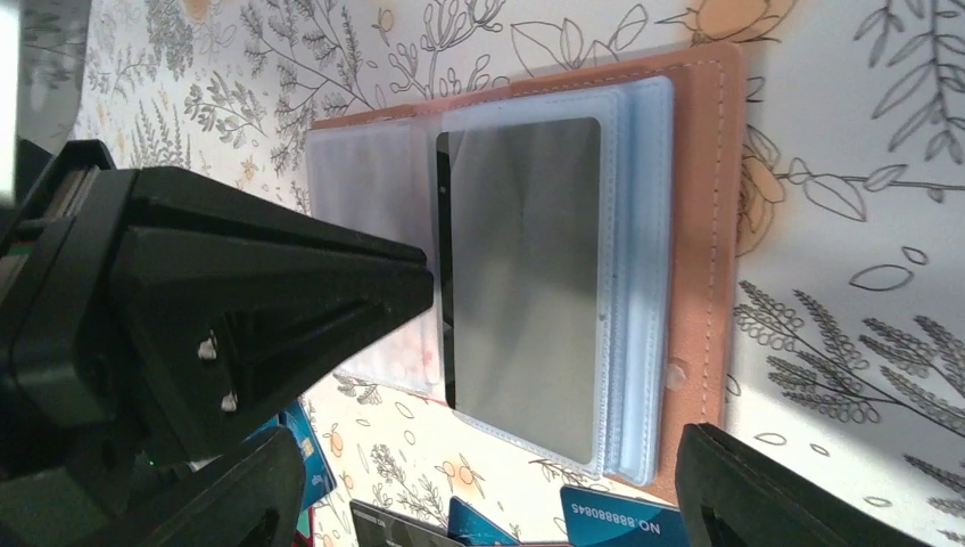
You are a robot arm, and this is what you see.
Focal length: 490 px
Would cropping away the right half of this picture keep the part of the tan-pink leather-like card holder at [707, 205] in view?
no
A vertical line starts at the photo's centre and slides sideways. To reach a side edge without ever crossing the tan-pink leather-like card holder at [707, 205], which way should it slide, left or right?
left
